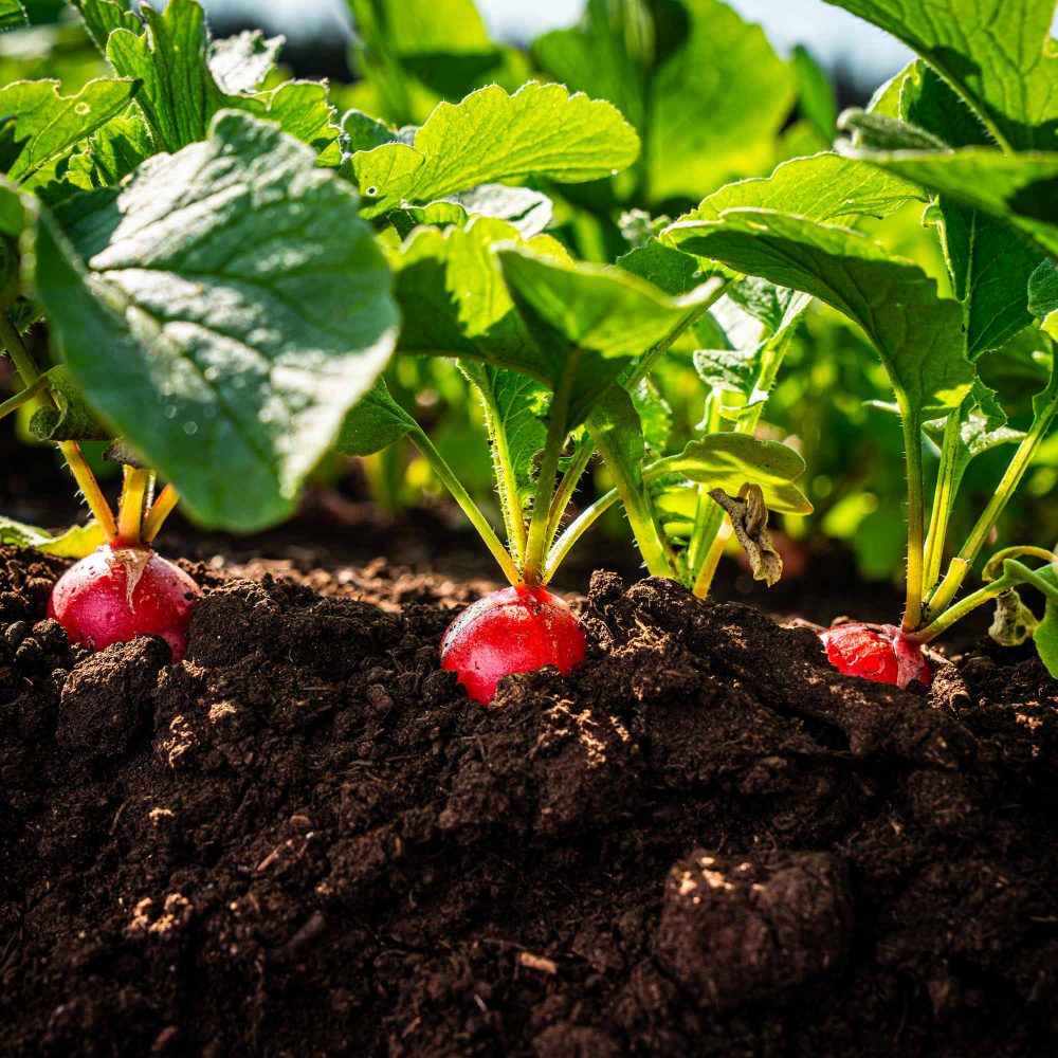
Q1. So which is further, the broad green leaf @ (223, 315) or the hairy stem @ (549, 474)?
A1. The hairy stem.

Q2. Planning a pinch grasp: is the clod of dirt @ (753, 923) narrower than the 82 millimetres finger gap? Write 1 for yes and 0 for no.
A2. 1

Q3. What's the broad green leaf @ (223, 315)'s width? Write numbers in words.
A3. Sixty-three millimetres.

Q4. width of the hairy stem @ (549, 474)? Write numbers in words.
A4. Three millimetres.

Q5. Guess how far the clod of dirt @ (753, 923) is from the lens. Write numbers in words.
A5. Two hundred sixty-six millimetres.

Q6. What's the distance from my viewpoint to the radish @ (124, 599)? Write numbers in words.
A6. Three hundred thirty-four millimetres.

